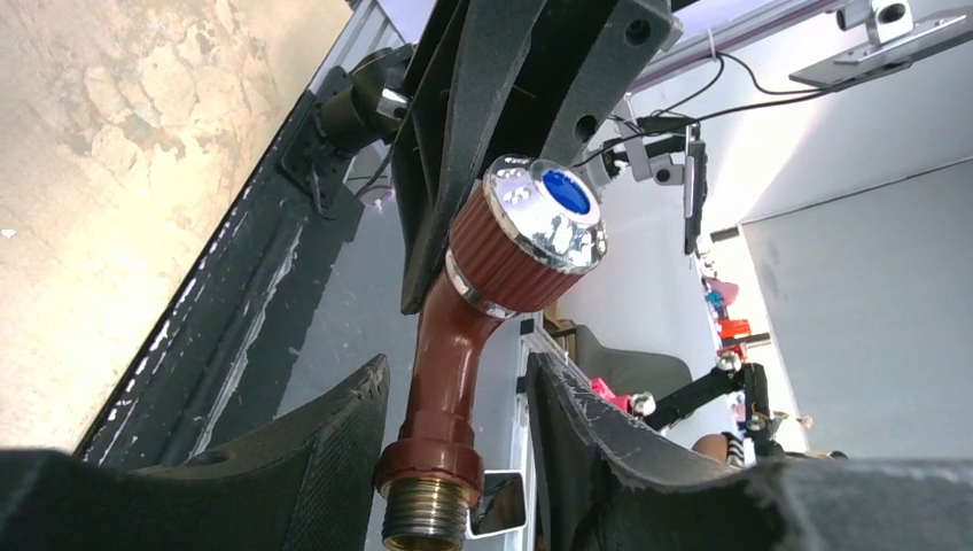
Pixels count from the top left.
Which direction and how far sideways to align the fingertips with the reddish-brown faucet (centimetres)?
Right: 1.6 cm.

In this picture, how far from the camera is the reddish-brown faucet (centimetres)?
11.3 cm.

